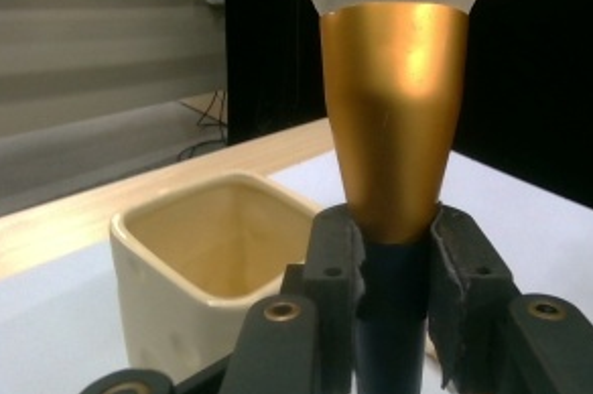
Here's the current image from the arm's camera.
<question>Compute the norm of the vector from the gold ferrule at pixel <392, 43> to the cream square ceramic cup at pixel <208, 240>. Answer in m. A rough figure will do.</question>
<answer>0.18 meters</answer>
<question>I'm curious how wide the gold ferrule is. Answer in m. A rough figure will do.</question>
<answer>0.02 meters</answer>
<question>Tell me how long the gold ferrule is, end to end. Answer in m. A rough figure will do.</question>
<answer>0.04 meters</answer>
